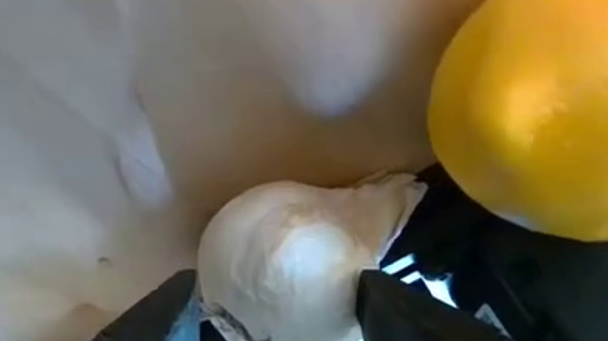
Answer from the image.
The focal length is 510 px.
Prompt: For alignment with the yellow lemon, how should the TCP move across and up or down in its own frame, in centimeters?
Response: 4.2 centimetres right, then 4.5 centimetres up

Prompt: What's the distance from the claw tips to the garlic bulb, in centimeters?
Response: 1.3 centimetres

